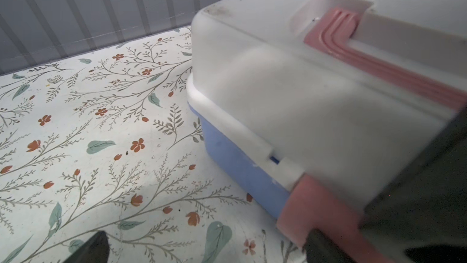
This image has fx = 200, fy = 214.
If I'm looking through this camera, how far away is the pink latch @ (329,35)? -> Roughly 104 millimeters
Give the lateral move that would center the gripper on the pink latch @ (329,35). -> Right by 64 millimeters
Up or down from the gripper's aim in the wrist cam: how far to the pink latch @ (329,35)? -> Up by 79 millimeters
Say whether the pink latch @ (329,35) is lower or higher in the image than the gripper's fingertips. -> Higher
